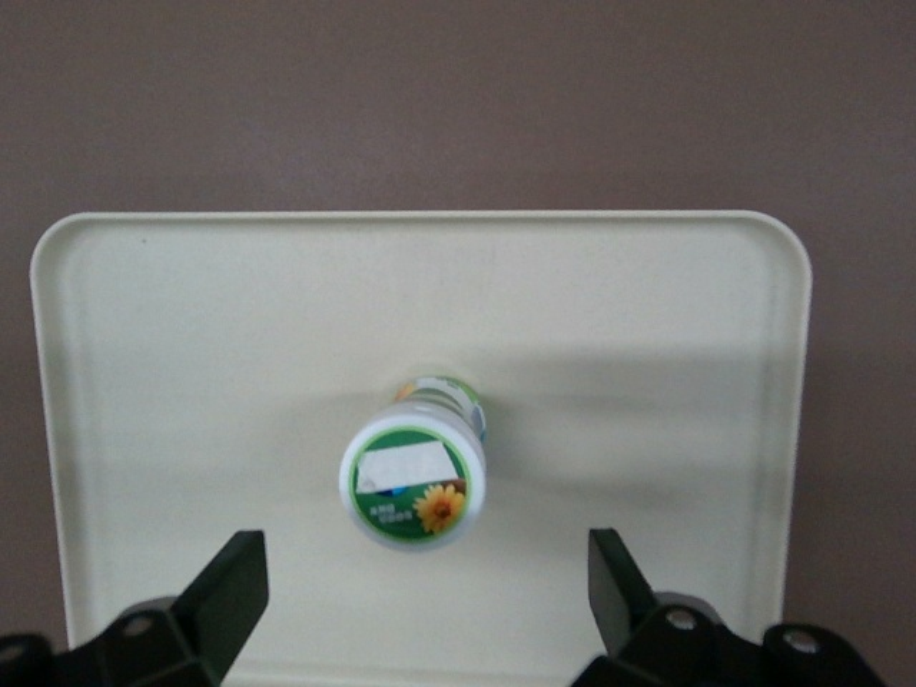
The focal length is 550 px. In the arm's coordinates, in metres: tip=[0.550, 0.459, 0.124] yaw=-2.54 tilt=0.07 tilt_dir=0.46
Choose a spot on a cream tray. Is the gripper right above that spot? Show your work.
Cream tray: pixel (630, 331)
Where the gripper would land: (448, 473)
Gap right in the picture ≈ 0.084 m
Gap up in the picture ≈ 0.043 m
Picture right, in the arm's axes = (cos(yaw), sin(yaw)) = (cos(-2.54), sin(-2.54)) = (-0.824, -0.566)
Picture up, in the arm's axes = (-sin(yaw), cos(yaw)) = (0.566, -0.824)
Move = gap right * picture right + gap up * picture up = 0.084 * (-0.824, -0.566) + 0.043 * (0.566, -0.824) = (-0.045, -0.083) m
New position = tip + move = (0.550, 0.459) + (-0.045, -0.083) = (0.505, 0.376) m
Distance to move = sqrt((-0.045)^2 + (-0.083)^2) = 0.094 m
Lined up (within 0.02 m)? 0.094 >= 0.02, so no
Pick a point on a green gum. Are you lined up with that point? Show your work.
Green gum: pixel (414, 484)
Where the gripper would land: (448, 473)
Gap right in the picture ≈ -0.013 m
Gap up in the picture ≈ -0.005 m
Picture right, in the arm's axes = (cos(yaw), sin(yaw)) = (cos(-2.54), sin(-2.54)) = (-0.824, -0.566)
Picture up, in the arm's axes = (-sin(yaw), cos(yaw)) = (0.566, -0.824)
Move = gap right * picture right + gap up * picture up = -0.013 * (-0.824, -0.566) + (-0.005) * (0.566, -0.824) = (0.008, 0.011) m
New position = tip + move = (0.550, 0.459) + (0.008, 0.011) = (0.558, 0.470) m
Distance to move = sqrt(0.008^2 + 0.011^2) = 0.014 m
Lined up (within 0.02 m)? 0.014 < 0.02, so yes
